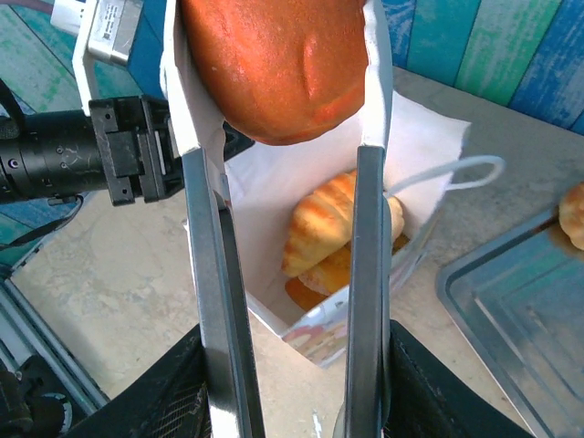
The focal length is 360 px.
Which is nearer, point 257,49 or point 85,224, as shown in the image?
point 257,49

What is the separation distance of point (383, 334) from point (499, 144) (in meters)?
0.571

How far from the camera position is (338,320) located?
0.263 metres

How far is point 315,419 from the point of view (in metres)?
0.428

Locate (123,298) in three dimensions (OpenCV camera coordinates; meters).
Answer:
(-0.258, 0.125, 0.545)

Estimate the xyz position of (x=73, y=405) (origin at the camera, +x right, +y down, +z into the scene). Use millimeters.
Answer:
(-299, 258, 484)

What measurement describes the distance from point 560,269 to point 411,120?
1.081ft

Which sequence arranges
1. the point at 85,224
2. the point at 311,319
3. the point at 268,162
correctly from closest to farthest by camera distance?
the point at 311,319, the point at 268,162, the point at 85,224

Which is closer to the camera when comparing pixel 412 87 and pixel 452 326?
pixel 452 326

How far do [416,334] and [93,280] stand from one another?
49.3cm

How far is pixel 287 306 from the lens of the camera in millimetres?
472

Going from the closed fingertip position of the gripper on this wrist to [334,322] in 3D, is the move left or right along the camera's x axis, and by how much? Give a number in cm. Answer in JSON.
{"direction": "right", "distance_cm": 2.9}

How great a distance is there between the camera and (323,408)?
432mm

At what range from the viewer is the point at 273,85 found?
11.3cm

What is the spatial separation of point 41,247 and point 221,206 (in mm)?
668

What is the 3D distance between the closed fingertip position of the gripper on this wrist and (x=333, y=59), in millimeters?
85

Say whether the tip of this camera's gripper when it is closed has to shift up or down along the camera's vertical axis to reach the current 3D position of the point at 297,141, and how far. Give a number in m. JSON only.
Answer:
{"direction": "up", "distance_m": 0.060}

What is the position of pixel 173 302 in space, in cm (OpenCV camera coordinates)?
(-17.5, 12.6, 52.8)

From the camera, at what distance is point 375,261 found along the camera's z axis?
8.2cm

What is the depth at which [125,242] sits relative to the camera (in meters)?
0.590

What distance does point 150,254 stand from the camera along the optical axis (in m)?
0.572

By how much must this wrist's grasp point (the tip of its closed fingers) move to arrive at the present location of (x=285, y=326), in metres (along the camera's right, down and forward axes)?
(-0.006, 0.039, 0.139)

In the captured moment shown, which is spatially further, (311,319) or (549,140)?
(549,140)

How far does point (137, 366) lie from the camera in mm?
496

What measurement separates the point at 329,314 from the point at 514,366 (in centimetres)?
31.9

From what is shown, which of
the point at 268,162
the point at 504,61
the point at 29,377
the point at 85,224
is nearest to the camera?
the point at 268,162

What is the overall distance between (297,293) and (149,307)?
0.235 metres
